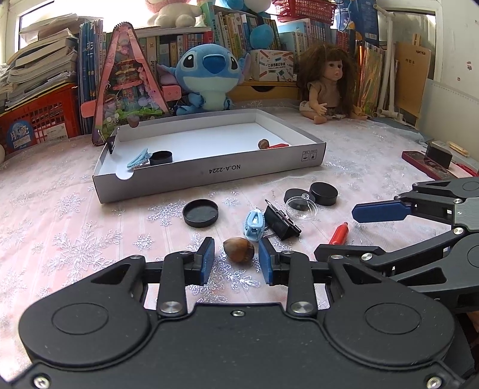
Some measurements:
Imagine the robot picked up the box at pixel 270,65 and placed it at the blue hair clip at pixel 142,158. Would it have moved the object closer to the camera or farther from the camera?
Closer.
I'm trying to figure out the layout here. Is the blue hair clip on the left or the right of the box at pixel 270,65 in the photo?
Left.
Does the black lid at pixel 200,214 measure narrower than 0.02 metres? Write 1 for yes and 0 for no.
0
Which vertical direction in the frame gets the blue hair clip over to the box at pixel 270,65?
Up.
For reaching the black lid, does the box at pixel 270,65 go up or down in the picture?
Down.
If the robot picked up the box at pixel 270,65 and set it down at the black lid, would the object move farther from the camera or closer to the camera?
Closer.
